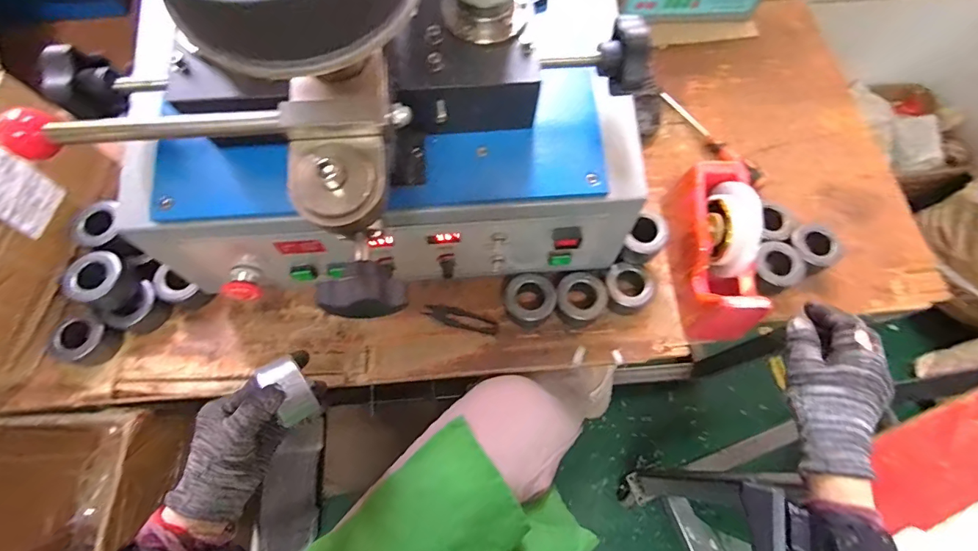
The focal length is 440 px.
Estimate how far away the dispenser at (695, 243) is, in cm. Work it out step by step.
Edge pixels: (700, 161), (730, 340)
True span across the line of sight ≈ 22.0 cm
Span in pixels = √((730 - 700)² + (340 - 161)²) = 181 px
Depth = focal length · true span / span in pixels = 440 · 22.0 / 181 = 53.5 cm
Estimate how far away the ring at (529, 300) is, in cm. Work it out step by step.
Edge pixels: (502, 300), (556, 300)
True span across the line of sight ≈ 6.8 cm
Span in pixels = 556 - 502 = 54 px
Depth = focal length · true span / span in pixels = 440 · 6.8 / 54 = 55.4 cm
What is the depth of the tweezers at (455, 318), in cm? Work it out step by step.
Edge pixels: (424, 310), (498, 329)
True span across the line of sight ≈ 9.8 cm
Span in pixels = √((498 - 424)² + (329 - 310)²) = 76 px
Depth = focal length · true span / span in pixels = 440 · 9.8 / 76 = 56.7 cm
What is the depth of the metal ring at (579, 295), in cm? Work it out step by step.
Edge pixels: (582, 271), (582, 325)
True span across the line of sight ≈ 6.7 cm
Span in pixels = 325 - 271 = 54 px
Depth = focal length · true span / span in pixels = 440 · 6.7 / 54 = 54.6 cm
